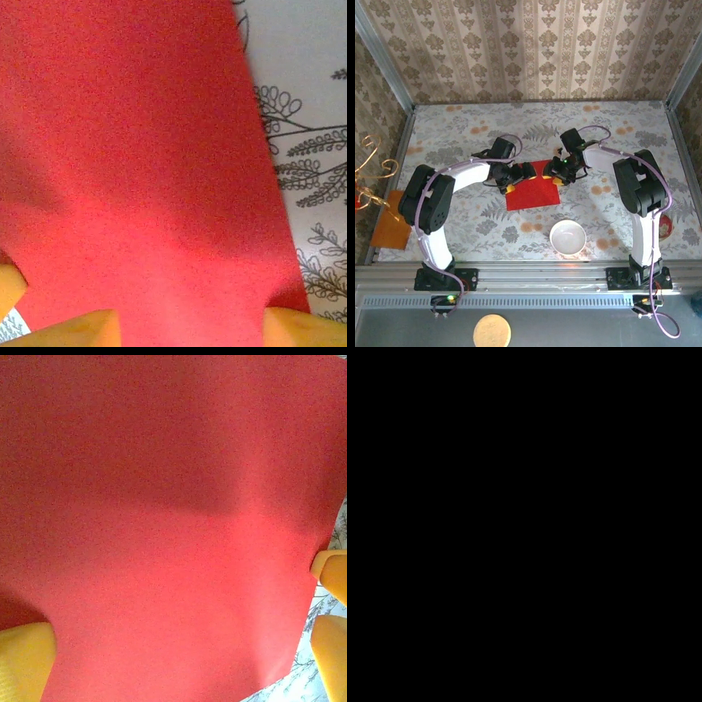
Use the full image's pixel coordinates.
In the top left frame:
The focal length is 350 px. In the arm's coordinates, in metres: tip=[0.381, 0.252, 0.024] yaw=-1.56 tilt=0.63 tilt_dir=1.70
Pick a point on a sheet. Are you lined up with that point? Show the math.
Sheet: pixel (124, 155)
Spot straight below the gripper: (214, 298)
Error right in the image ~ -0.029 m
Error up in the image ~ 0.038 m
Image right, in the arm's axes = (cos(yaw), sin(yaw)) = (cos(-1.56), sin(-1.56)) = (0.011, -1.000)
Image up, in the arm's axes = (-sin(yaw), cos(yaw)) = (1.000, 0.011)
Move = error right * image right + error up * image up = -0.029 * (0.011, -1.000) + 0.038 * (1.000, 0.011) = (0.038, 0.029) m
Goal = tip + move = (0.381, 0.252) + (0.038, 0.029) = (0.419, 0.281) m
Length of the move = sqrt(0.038**2 + 0.029**2) = 0.048 m
Lined up (within 0.02 m)? 0.048 >= 0.02, so no
